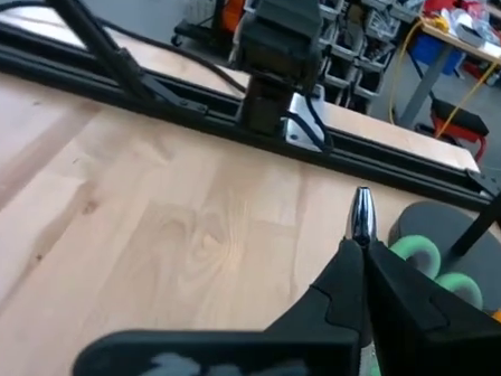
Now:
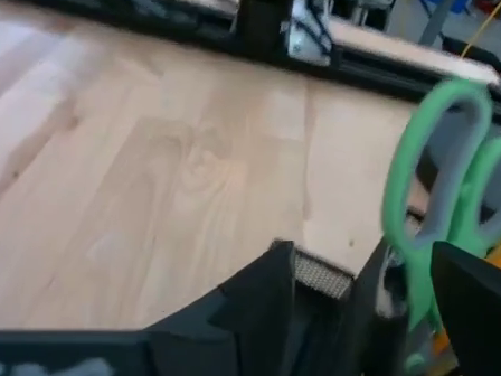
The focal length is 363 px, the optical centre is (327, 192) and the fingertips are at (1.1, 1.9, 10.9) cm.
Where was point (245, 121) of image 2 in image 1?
[243, 205]
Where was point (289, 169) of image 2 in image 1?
[279, 254]
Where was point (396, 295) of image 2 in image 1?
out of view
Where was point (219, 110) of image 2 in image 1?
[221, 194]
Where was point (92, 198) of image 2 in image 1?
[104, 281]
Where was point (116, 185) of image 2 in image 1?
[127, 268]
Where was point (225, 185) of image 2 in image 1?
[221, 269]
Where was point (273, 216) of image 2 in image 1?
[262, 301]
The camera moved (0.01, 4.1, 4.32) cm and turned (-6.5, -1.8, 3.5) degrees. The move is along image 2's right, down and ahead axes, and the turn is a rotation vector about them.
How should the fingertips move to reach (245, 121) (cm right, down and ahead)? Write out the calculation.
In image 1: (243, 205)
Lens distortion: small
Corrected for the turn = (243, 205) rotated by (6.5, 1.8, -3.5) degrees = (255, 169)
Disparity in y = 169 - 121 = 48 px
Pixels from centre = 169 - 192 = -23 px
Depth = (focal length * move down - pixels from centre * move ahead) / disparity = (363 * 4.1 - (-23) * 4.32) / 48 = (1488.3 - (-99.36)) / 48 = 1587.66 / 48 = 33.1 cm
Right of the camera = (x - centre x) * depth / focal length = (245 - 327) * 33.1 / 363 = -7.5 cm
Down from the camera = (y - centre y) * depth / focal length = (121 - 192) * 33.1 / 363 = -6.5 cm
From the fingertips = (right, down, depth) - fingertips = (-7.5, -6.5, 33.1) - (1.1, 1.9, 10.9) = (-8.6, -8.4, 22.2) cm
Would closing now pinch that exact spot? no
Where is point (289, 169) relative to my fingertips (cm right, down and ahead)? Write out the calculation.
In image 1: (279, 254)
Lens distortion: small
Corrected for the turn = (279, 254) rotated by (6.5, 1.8, -3.5) degrees = (294, 215)
Disparity in y = 215 - 169 = 46 px
Pixels from centre = 215 - 192 = 23 px
Depth = (focal length * move down - pixels from centre * move ahead) / disparity = (363 * 4.1 - 23 * 4.32) / 46 = (1488.3 - 99.36) / 46 = 1388.94 / 46 = 30.2 cm
Right of the camera = (x - centre x) * depth / focal length = (289 - 327) * 30.2 / 363 = -3.2 cm
Down from the camera = (y - centre y) * depth / focal length = (169 - 192) * 30.2 / 363 = -1.9 cm
From the fingertips = (right, down, depth) - fingertips = (-3.2, -1.9, 30.2) - (1.1, 1.9, 10.9) = (-4.3, -3.8, 19.3) cm
Would closing now pinch that exact spot? no
